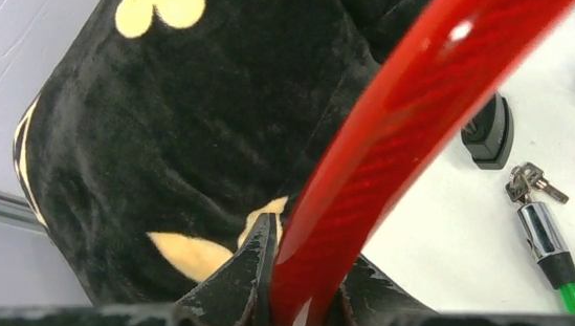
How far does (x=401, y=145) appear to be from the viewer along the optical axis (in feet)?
0.218

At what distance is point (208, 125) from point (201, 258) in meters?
0.111

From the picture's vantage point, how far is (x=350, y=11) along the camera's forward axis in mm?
372

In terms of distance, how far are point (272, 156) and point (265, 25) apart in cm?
10.5

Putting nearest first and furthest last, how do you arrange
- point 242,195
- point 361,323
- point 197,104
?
point 361,323 → point 197,104 → point 242,195

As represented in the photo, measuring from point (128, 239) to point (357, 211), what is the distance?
1.059 ft

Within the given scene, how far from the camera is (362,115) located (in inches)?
2.66

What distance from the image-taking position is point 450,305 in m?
0.336

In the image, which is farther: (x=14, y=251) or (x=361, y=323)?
(x=14, y=251)

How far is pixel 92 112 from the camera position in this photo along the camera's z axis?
37.7 centimetres

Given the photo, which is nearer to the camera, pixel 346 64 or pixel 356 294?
pixel 356 294

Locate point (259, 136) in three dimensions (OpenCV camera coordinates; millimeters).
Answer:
(-23, -21, 373)

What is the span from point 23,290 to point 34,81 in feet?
0.867

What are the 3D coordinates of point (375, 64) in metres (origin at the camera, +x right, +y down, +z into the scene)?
(0.079, -0.088, 0.401)

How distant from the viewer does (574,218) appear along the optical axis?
0.305m

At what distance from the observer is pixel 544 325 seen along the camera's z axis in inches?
1.31

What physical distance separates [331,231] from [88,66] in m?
0.370

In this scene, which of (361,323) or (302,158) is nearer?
(361,323)

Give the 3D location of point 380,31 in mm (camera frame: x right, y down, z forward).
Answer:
(79, -111, 381)

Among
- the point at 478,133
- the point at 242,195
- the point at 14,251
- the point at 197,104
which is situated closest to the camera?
the point at 478,133

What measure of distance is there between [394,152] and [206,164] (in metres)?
0.309

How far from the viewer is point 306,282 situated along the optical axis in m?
0.087

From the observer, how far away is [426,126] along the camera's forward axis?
2.52 inches
